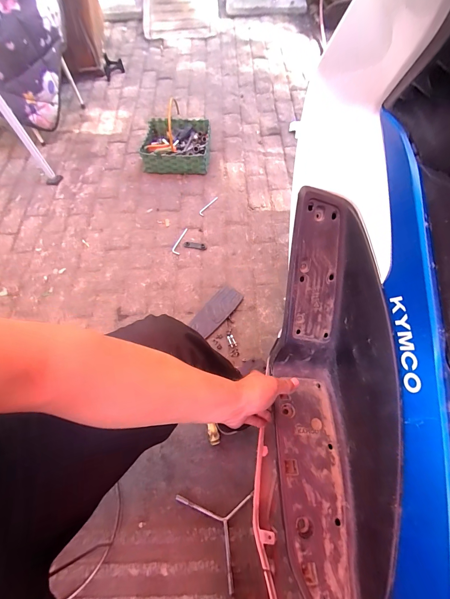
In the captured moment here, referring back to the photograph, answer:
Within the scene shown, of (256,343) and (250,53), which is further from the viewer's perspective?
(250,53)

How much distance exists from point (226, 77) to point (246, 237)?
1.317 metres

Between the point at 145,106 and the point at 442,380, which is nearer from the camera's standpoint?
the point at 442,380

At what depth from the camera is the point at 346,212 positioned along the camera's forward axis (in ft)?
1.320

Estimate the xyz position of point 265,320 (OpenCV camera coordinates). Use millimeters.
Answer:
(149, 75, 960)

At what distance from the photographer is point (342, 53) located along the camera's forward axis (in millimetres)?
307

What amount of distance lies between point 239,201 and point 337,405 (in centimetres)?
100.1

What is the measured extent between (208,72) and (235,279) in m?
1.563

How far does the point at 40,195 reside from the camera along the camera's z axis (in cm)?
130.1

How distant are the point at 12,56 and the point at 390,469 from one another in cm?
186.8

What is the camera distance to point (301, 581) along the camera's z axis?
1.161 feet

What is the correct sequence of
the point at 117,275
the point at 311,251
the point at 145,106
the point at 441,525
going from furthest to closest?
1. the point at 145,106
2. the point at 117,275
3. the point at 311,251
4. the point at 441,525

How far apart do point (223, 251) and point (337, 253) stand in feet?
2.334

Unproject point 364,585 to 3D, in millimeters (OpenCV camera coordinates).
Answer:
(189, 388, 352)

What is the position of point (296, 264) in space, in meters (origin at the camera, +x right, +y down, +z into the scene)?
(0.120, -0.058, 0.438)

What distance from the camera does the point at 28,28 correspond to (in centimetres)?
112.8

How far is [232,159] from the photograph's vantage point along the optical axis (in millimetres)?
1362

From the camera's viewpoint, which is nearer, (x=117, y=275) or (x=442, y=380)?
(x=442, y=380)

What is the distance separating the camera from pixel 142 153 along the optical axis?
4.020 feet

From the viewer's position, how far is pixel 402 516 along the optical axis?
32.5 cm

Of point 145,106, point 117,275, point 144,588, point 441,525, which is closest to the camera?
point 441,525

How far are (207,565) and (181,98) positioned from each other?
7.089ft

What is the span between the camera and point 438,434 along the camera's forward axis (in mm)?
313
